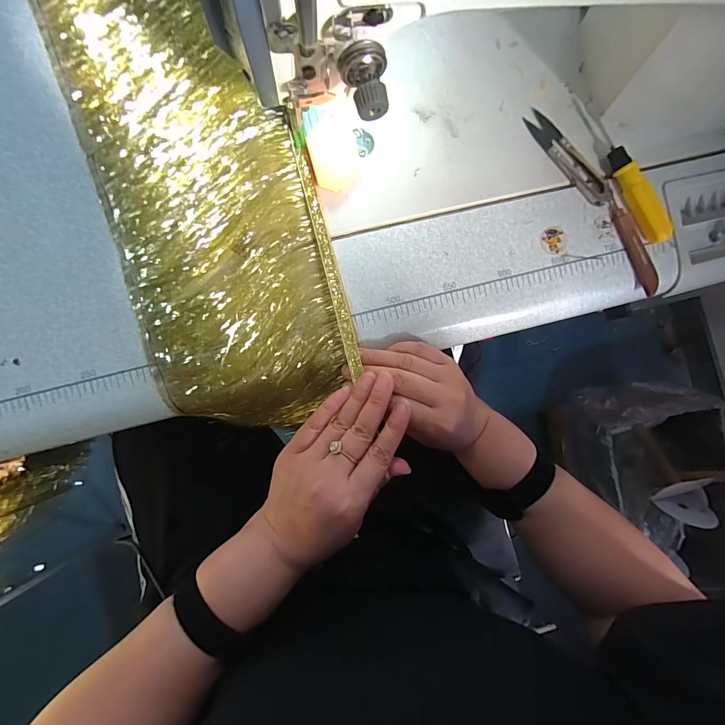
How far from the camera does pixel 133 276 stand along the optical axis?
0.29 metres

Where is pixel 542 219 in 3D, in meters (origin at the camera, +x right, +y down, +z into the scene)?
(0.158, -0.126, 0.325)

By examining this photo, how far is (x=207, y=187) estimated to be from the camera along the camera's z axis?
0.994 feet

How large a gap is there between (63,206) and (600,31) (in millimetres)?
461

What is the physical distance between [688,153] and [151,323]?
49.1 cm

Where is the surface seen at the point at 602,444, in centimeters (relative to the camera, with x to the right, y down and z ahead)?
(53.2, 18.2, 81.9)

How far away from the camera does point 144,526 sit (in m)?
0.41

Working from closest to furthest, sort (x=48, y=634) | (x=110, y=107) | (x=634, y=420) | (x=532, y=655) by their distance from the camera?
1. (x=110, y=107)
2. (x=532, y=655)
3. (x=634, y=420)
4. (x=48, y=634)

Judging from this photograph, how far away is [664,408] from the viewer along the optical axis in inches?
33.27

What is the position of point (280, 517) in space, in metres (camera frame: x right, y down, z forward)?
(-0.061, 0.115, 0.276)

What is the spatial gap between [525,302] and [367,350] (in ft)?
0.49

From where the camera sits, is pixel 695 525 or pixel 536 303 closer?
pixel 536 303

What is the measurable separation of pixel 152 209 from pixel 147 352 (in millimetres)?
115

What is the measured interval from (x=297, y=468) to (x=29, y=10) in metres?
0.42

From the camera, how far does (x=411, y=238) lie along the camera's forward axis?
317mm

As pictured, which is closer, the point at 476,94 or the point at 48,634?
the point at 476,94

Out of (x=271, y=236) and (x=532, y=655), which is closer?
(x=271, y=236)

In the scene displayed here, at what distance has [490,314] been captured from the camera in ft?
1.06

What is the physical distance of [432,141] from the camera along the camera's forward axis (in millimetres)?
320

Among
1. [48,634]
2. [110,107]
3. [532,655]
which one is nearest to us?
[110,107]

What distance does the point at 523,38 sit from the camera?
32.3cm

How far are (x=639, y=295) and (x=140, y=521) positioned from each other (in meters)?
0.56

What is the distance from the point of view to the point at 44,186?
29.4 cm
